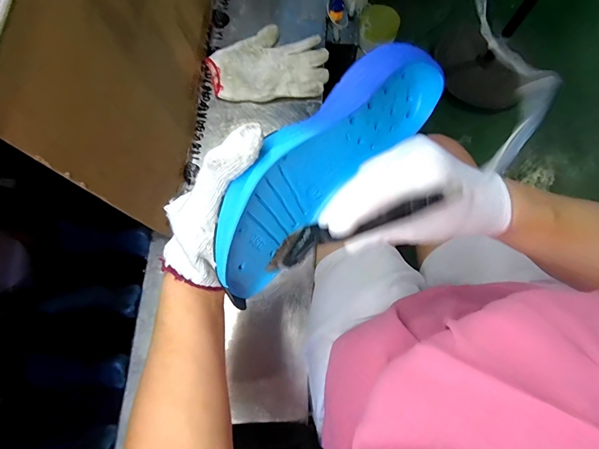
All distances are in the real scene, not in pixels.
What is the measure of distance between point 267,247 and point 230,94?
1.232 feet

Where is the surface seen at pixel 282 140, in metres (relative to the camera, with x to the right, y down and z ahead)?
(-0.012, -0.061, 0.256)

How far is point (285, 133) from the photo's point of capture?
10.13 inches

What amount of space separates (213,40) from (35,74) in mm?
407

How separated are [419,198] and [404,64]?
0.424ft

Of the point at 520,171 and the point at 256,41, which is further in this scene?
the point at 520,171

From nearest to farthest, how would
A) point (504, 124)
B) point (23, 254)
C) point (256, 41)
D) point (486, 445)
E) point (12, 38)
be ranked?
point (486, 445) → point (12, 38) → point (23, 254) → point (256, 41) → point (504, 124)

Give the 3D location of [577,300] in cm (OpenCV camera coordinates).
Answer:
(21.2, 5.8, 26.3)

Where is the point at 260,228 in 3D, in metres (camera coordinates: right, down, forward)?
(-0.031, 0.003, 0.277)

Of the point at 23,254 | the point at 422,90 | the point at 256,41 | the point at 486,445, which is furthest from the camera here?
the point at 256,41

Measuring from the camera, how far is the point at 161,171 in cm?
46.3

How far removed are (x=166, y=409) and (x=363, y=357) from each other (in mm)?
211

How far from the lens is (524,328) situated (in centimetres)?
24.6

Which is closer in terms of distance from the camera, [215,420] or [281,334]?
[215,420]

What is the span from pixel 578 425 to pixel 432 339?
112 mm

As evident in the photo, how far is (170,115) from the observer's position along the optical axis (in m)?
0.47

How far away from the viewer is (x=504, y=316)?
0.869 feet

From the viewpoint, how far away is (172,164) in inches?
19.61

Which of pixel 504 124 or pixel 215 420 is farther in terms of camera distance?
pixel 504 124

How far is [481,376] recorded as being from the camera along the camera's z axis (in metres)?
0.22

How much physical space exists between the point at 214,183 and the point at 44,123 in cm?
14.5

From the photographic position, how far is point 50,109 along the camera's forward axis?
0.27m

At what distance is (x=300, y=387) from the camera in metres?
0.48
